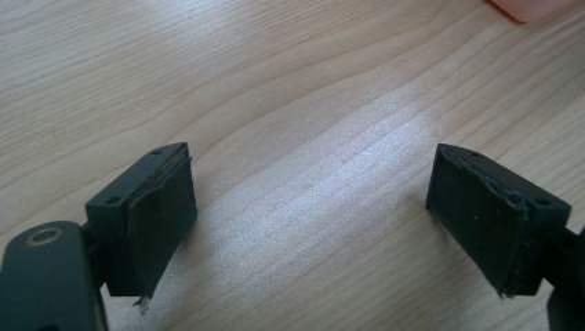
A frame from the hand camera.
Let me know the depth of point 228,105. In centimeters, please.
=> Around 12.1 centimeters
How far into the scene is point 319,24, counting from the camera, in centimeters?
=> Around 14.1 centimeters
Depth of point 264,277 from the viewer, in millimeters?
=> Around 96 millimeters
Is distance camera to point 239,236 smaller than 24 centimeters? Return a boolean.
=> True
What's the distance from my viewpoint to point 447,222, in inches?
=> Around 3.5 inches
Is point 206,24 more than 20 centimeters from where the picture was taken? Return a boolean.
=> False
